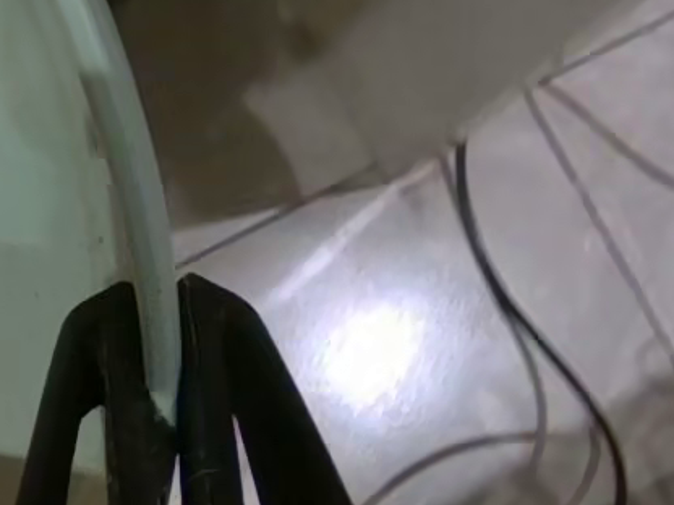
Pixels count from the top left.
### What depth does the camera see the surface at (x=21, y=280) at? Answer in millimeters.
131 millimeters.

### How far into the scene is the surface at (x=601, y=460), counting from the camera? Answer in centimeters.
68.5 centimeters.

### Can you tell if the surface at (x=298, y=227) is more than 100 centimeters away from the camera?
Nope.

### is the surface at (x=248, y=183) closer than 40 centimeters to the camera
Nope.

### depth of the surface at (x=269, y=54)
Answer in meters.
0.694 meters.

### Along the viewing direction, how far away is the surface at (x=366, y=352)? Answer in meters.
0.661 meters.

